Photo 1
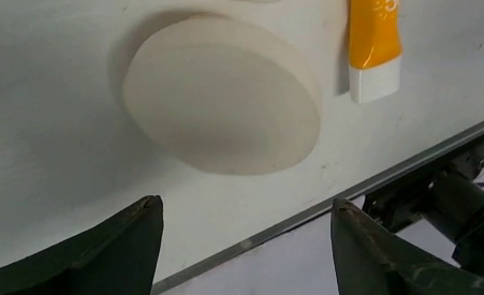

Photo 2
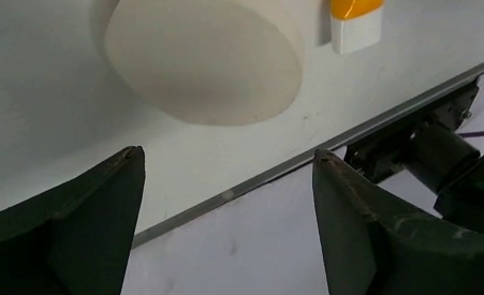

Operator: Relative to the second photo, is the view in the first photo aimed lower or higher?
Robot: higher
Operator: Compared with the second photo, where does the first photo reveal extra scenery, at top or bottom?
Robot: top
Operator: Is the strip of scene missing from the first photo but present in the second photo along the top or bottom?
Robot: bottom
